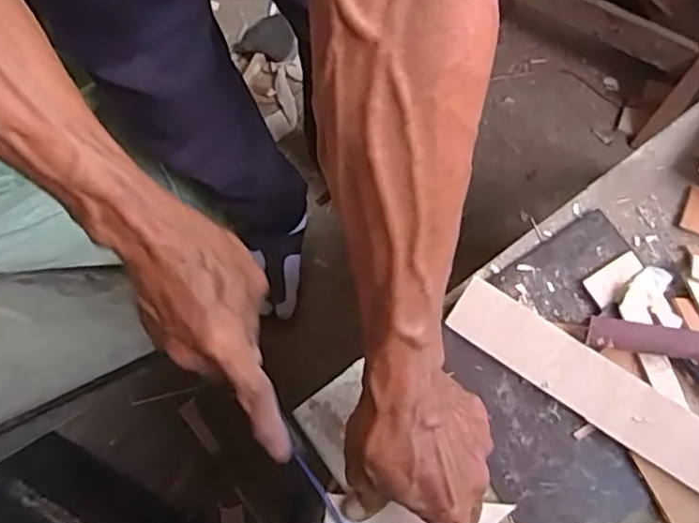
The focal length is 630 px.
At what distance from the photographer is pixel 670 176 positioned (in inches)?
19.16

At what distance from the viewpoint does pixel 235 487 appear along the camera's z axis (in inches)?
38.32

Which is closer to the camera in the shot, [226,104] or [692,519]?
[692,519]

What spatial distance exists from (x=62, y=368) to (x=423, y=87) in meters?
0.635

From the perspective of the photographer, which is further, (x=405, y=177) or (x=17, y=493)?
(x=17, y=493)

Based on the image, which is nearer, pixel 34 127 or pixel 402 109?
pixel 402 109

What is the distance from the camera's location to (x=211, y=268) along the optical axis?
379mm

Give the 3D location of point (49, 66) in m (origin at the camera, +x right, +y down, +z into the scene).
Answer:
(-0.161, -0.106, 0.344)

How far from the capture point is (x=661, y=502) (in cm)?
41.4

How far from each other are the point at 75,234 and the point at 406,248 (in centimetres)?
72.5

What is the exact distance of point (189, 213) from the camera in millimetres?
379

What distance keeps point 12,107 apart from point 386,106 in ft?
0.659

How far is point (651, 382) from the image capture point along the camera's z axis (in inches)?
16.81

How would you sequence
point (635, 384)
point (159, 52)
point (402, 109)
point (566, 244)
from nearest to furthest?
point (402, 109) < point (635, 384) < point (566, 244) < point (159, 52)

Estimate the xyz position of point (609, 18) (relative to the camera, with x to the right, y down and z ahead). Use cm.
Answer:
(45.2, -42.4, 104.4)

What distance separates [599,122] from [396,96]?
39.60 inches

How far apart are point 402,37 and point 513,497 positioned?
0.318 meters

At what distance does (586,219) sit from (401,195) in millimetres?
254

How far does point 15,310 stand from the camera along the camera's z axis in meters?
0.820

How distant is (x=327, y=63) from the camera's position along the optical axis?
0.855ft

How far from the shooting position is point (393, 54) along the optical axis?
0.812ft

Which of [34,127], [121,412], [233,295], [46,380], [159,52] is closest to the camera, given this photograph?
[34,127]

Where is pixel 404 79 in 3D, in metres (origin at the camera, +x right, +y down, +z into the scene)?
(0.023, -0.074, 0.250)
